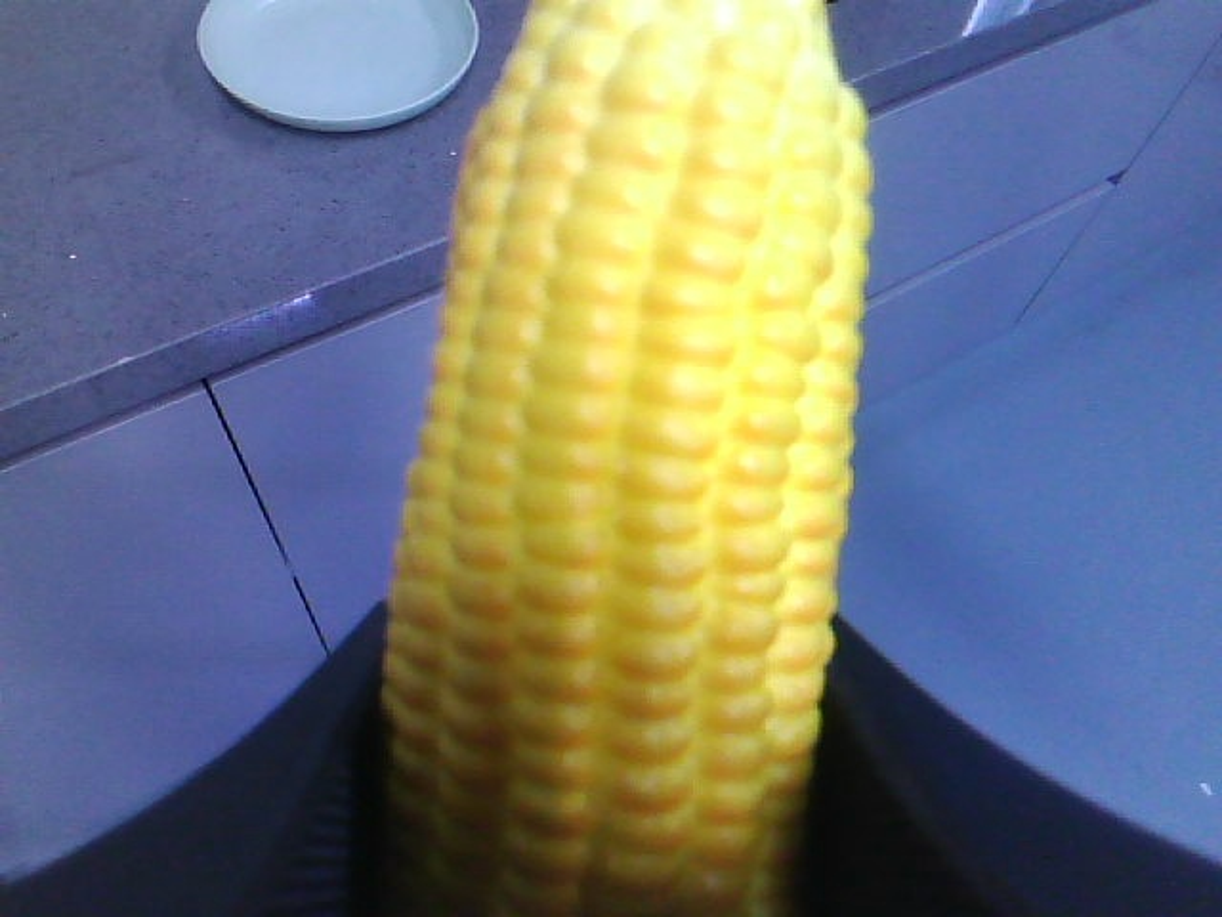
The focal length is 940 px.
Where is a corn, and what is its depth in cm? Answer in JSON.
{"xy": [608, 648], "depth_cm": 8.5}
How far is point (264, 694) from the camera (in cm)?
99.5
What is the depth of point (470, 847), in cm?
9.1
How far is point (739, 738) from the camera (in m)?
0.09
